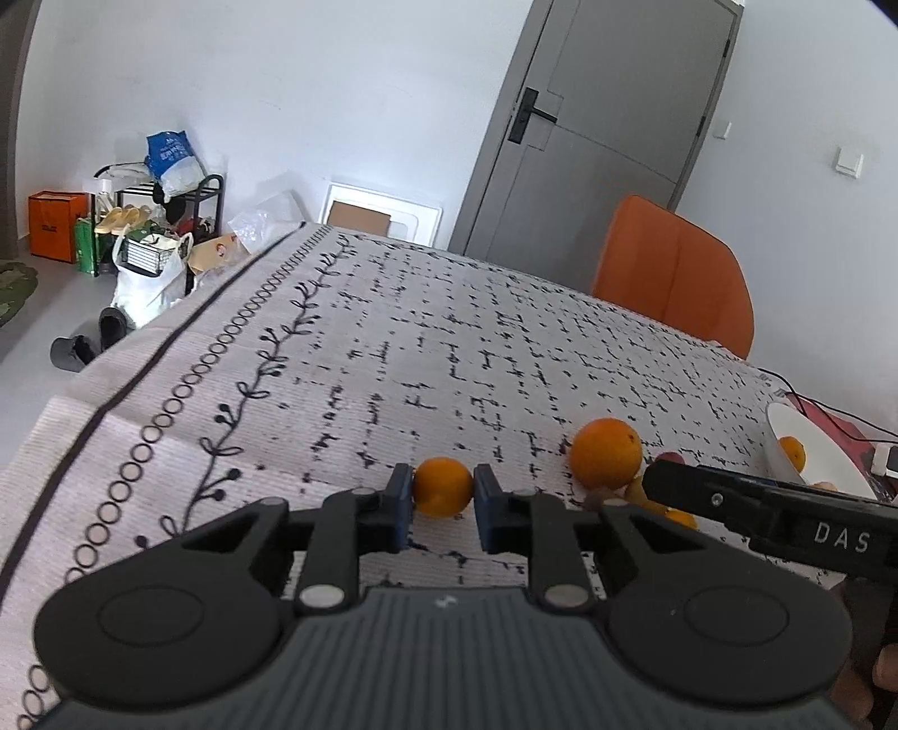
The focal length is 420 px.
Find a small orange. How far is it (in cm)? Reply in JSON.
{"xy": [442, 486], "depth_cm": 13.7}
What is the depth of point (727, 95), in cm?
116.7
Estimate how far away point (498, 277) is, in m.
0.454
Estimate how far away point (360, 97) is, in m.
1.315
